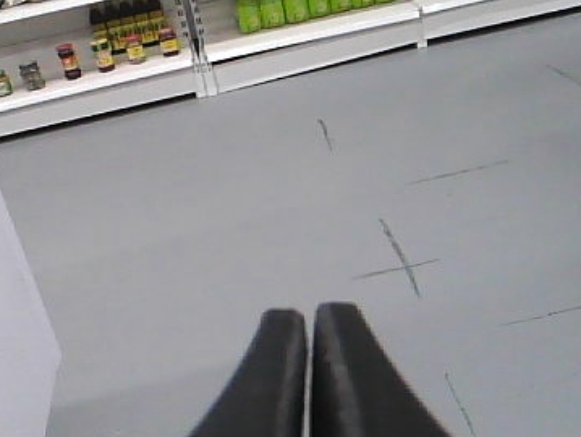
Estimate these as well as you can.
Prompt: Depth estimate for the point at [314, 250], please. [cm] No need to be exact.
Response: 204 centimetres

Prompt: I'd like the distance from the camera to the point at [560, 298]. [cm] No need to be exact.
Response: 168 centimetres

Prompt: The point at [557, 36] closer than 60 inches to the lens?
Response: no

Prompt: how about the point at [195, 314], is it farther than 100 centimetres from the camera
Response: yes

